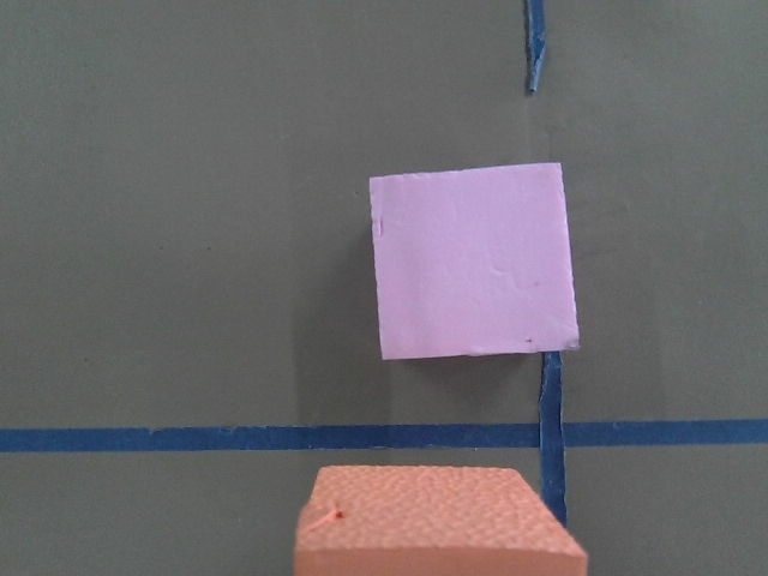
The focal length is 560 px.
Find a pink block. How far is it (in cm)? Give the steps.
Pixel: (474, 259)
Edges: (374, 270), (570, 255)
Size in the image = √((570 - 374)² + (270 - 255)²) = 197 px
Actual size ≈ 6.2 cm
Depth = focal length · actual size / size in the image = 560 · 6.2 / 197 = 17.6 cm
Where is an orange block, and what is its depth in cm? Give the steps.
Pixel: (438, 523)
Edges: (298, 520), (558, 520)
Size in the image = 558 - 298 = 260 px
Actual size ≈ 4.9 cm
Depth = focal length · actual size / size in the image = 560 · 4.9 / 260 = 10.6 cm
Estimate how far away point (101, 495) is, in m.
0.23
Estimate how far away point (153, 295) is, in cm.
24.1
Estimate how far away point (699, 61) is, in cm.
24.0
